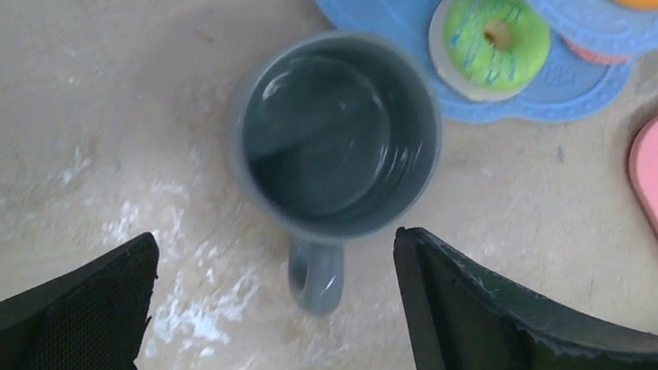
**If you numbered the grey-green mug and the green doughnut from right to left, which would get number 1: the grey-green mug or the green doughnut?**
The green doughnut.

**Which side of the green doughnut, left or right from the camera's view, is farther from the grey-green mug for a hand to reach in?**
Right.

**Suppose the image is a map with north at the bottom. Is the green doughnut north of the grey-green mug?**
No.

